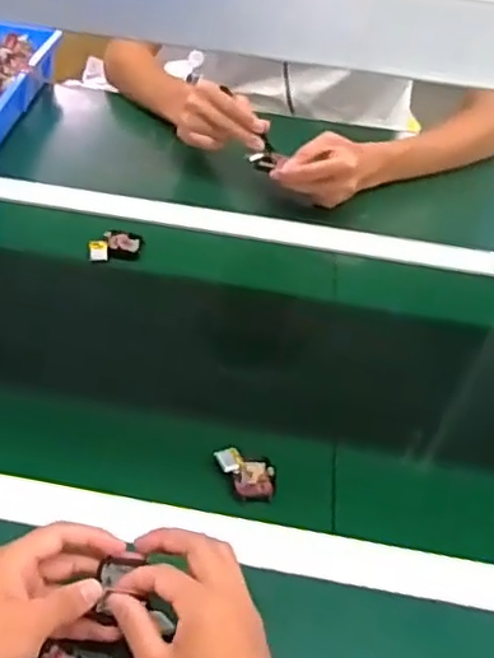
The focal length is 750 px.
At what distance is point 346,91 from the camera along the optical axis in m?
1.170

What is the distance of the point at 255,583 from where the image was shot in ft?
1.854

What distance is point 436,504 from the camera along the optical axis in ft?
4.038

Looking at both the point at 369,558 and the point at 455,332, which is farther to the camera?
the point at 455,332

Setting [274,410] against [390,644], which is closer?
[390,644]

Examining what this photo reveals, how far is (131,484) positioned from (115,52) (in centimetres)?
70.1

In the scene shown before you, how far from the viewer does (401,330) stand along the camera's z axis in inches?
49.69

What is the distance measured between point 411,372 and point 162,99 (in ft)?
1.904

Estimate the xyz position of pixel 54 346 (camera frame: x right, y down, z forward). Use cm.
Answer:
(-35.3, 3.2, 133.6)

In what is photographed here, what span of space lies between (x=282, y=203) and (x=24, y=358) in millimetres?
609

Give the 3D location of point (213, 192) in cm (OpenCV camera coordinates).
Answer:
(-4.8, -18.3, 102.6)

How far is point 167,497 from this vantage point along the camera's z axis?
24.60 inches

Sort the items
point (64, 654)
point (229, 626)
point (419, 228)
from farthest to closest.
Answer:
1. point (419, 228)
2. point (64, 654)
3. point (229, 626)

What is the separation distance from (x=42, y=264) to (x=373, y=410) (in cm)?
61.9

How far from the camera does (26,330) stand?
4.298ft

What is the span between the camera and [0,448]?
627 mm

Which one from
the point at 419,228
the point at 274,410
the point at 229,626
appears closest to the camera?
the point at 229,626

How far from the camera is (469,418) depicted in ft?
3.913

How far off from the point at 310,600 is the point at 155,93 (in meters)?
0.751

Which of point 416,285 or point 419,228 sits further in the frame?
point 419,228

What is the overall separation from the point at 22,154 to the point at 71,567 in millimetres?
698

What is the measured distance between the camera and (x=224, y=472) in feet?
2.000

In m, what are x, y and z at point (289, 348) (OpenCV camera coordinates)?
(0.073, 0.036, 1.356)
